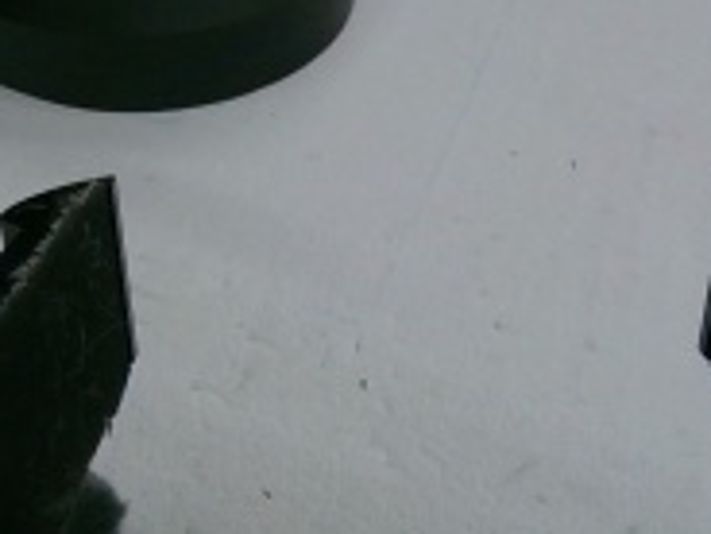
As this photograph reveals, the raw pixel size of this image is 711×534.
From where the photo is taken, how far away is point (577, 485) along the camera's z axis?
7.52 inches

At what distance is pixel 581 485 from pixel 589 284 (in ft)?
0.207

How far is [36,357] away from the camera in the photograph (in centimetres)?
8.3

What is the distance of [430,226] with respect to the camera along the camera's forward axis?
0.811 feet

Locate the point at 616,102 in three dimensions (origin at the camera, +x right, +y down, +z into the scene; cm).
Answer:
(9.0, -5.7, 29.1)

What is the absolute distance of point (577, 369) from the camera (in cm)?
21.3

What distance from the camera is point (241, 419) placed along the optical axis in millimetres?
200

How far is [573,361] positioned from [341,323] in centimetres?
6.0

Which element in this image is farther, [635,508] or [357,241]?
[357,241]

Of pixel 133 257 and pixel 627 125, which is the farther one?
pixel 627 125

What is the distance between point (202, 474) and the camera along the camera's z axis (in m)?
0.191

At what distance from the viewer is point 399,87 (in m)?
0.293

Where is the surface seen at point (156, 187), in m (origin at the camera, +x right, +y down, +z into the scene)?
(-0.060, -0.024, 0.255)

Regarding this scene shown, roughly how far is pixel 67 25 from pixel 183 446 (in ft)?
0.618

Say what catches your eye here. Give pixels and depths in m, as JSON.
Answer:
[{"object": "white mat", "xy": [539, 199], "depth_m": 0.256}]

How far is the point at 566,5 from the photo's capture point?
1.093 feet

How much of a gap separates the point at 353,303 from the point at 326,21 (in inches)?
4.70

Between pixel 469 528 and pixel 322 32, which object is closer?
pixel 469 528
